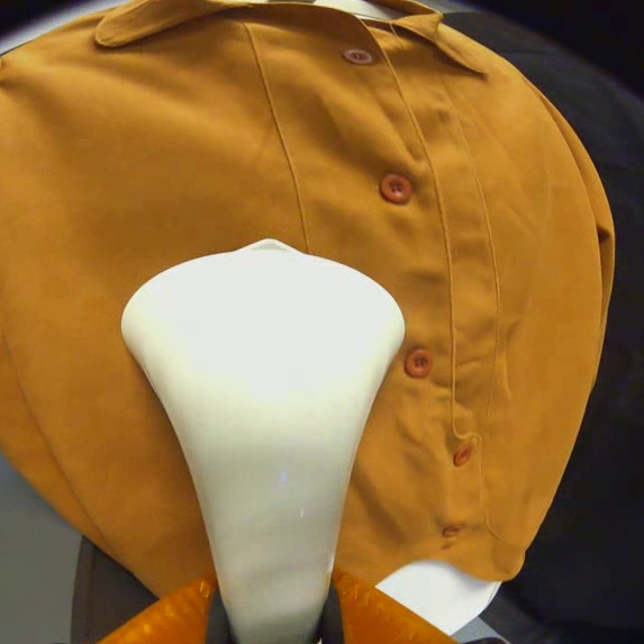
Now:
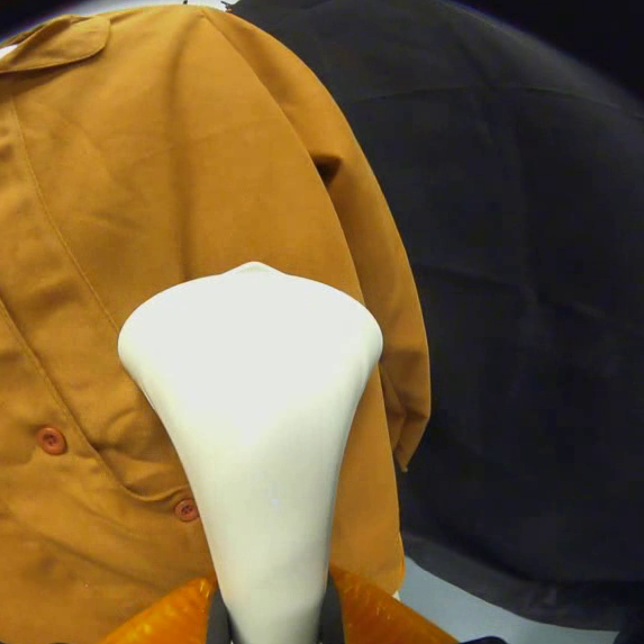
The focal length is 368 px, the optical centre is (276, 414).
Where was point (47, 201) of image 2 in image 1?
[479, 183]
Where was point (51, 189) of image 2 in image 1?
[481, 175]
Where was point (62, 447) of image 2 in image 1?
[417, 375]
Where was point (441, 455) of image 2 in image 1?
hidden
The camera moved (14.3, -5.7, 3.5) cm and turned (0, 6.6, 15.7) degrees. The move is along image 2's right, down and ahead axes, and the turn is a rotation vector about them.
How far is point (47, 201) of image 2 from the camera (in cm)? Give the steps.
Same point in image 1: (479, 183)
Lens distortion: too large to triangulate
Estimated depth ≈ 10.5 cm
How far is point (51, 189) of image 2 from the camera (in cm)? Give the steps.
Same point in image 1: (481, 175)
Lens distortion: too large to triangulate
Estimated depth ≈ 10.3 cm
